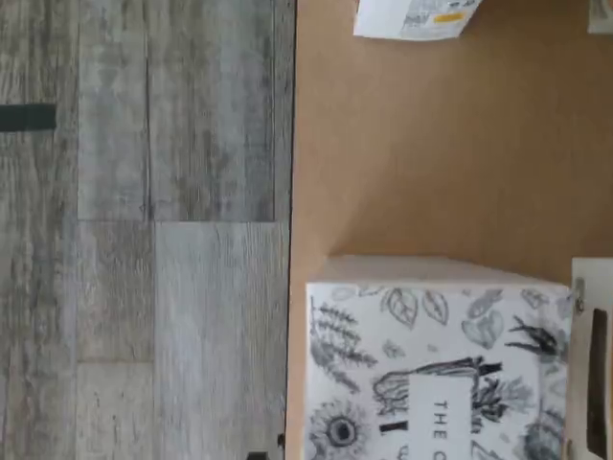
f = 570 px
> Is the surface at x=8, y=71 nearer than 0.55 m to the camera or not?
Yes.
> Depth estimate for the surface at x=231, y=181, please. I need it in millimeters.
Roughly 397 mm.
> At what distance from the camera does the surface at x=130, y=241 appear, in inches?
15.7 in.
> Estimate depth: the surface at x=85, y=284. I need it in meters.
Its depth is about 0.398 m.
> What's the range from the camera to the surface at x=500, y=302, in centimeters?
Its depth is about 13.7 cm.
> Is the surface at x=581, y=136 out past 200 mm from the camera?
Yes.
